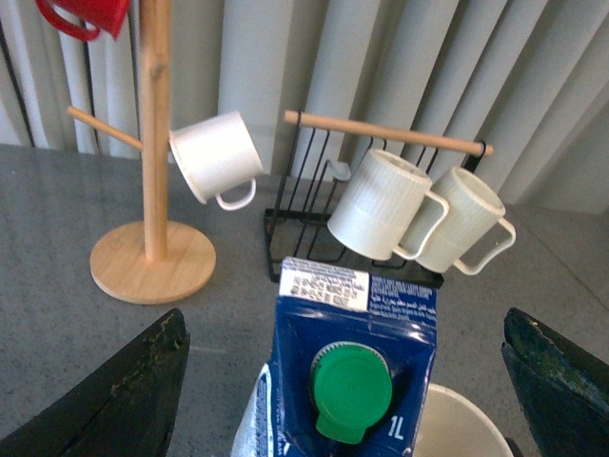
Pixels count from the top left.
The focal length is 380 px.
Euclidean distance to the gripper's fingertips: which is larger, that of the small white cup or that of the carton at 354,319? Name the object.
small white cup
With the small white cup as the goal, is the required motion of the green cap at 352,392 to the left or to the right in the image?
left
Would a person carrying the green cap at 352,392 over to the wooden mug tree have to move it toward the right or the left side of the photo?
left
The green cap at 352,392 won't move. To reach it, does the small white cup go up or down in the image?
down
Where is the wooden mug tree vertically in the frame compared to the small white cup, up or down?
down
